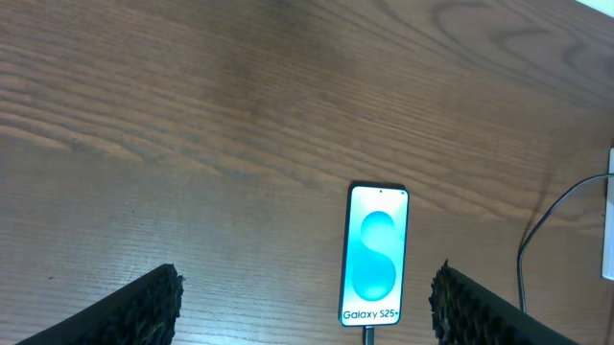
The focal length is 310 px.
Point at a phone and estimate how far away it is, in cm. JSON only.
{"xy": [378, 200], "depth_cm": 35.5}
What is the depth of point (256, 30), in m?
0.327
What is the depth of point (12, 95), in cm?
26.3
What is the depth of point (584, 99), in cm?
47.4
